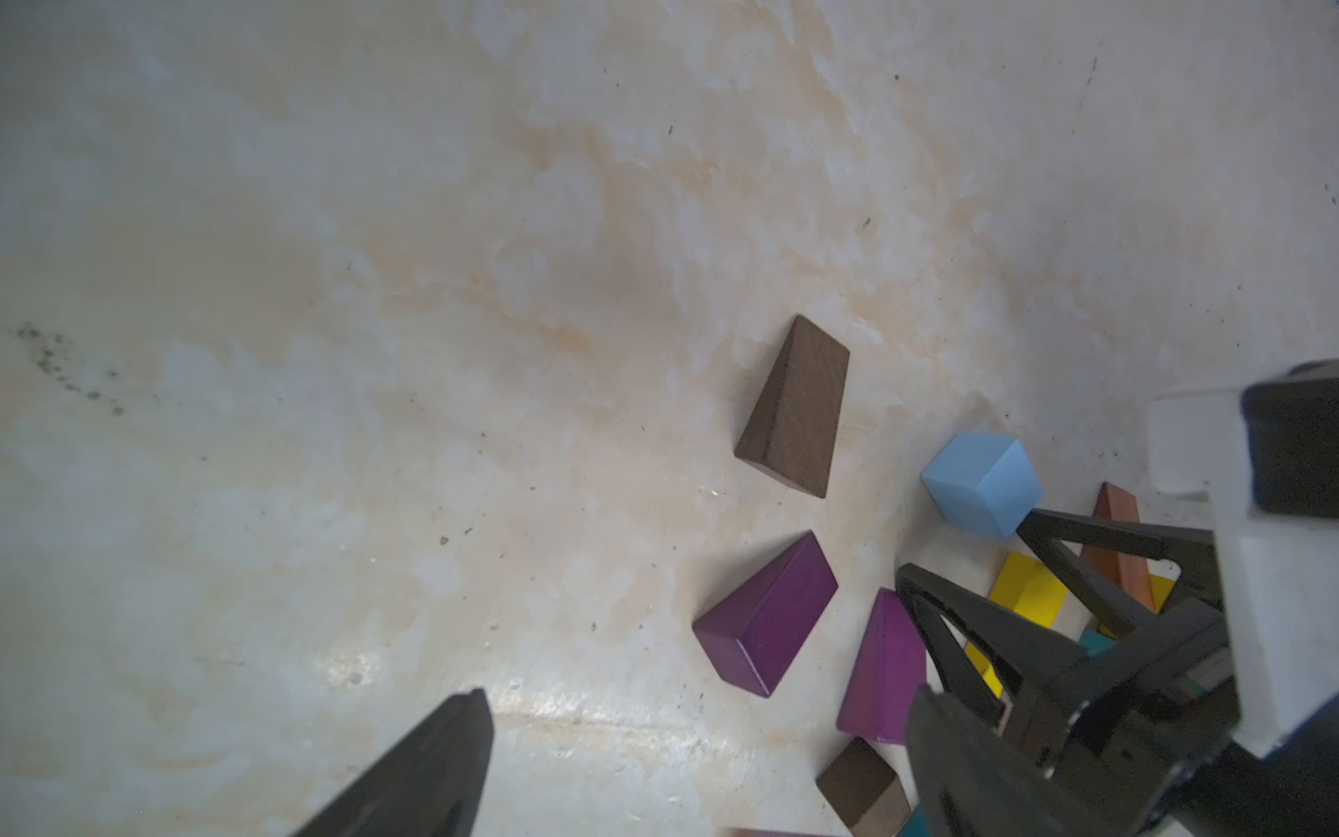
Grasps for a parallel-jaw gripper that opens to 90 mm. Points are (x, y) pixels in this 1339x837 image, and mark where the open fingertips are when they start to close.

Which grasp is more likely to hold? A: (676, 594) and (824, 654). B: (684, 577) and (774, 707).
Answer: B

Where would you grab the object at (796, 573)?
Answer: [[704, 554], [801, 689]]

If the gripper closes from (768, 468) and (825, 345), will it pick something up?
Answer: No

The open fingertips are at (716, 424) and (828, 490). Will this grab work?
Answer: Yes

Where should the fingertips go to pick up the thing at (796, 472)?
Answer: [[745, 372], [844, 436]]

